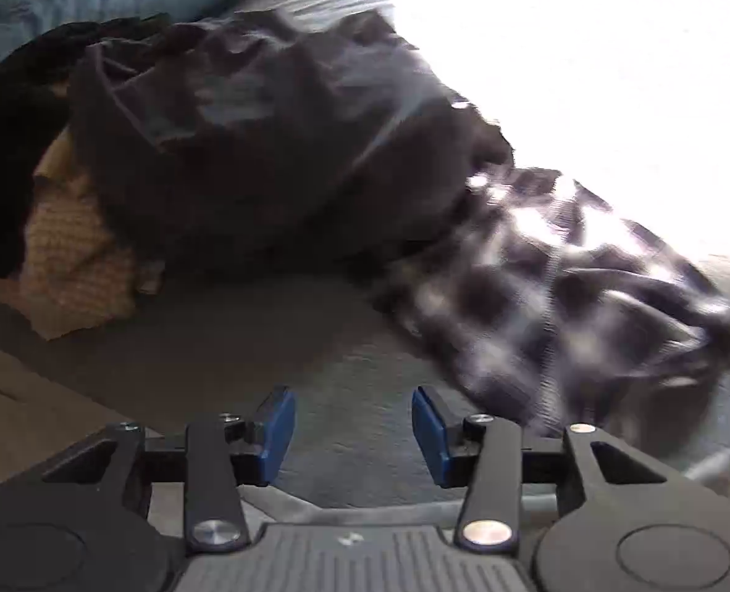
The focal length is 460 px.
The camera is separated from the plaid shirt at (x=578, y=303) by 29 cm.
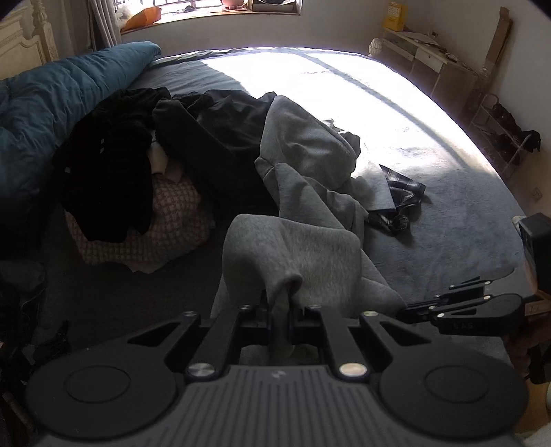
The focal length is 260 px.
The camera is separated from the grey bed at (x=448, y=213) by 57 cm.
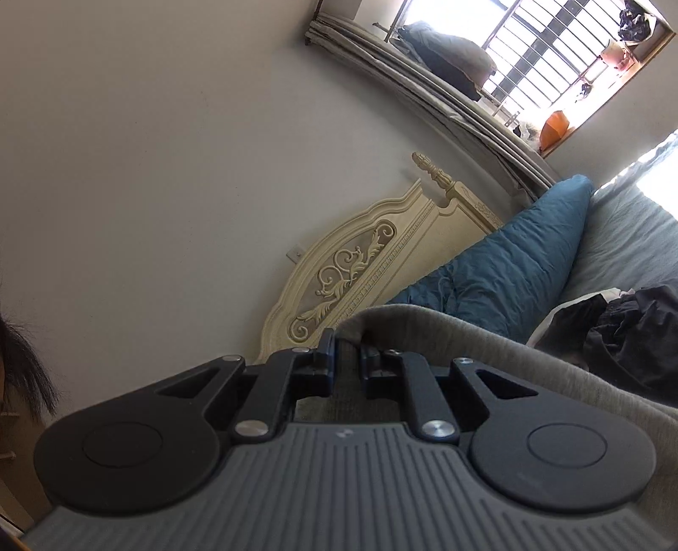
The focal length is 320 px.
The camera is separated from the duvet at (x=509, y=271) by 100 cm.
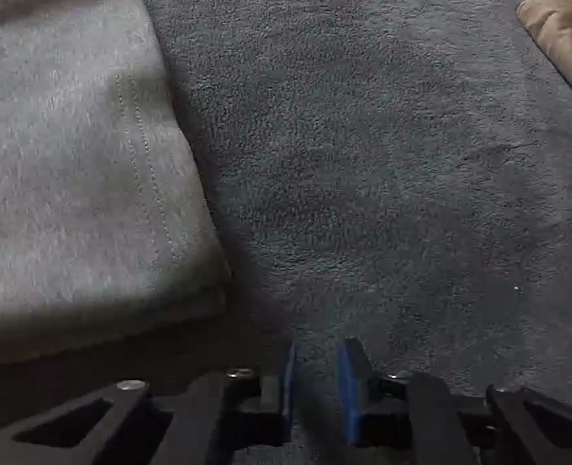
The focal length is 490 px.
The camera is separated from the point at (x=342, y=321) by 17 cm.
